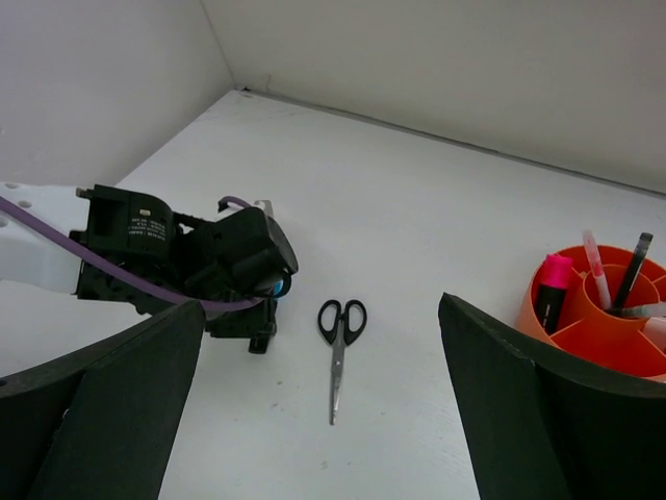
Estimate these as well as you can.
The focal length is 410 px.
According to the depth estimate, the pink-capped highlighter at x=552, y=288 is 0.412 m from the camera.
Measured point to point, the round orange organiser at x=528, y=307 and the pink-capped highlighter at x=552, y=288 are 0.031 m apart.
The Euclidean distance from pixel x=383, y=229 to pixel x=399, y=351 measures 0.196 m.
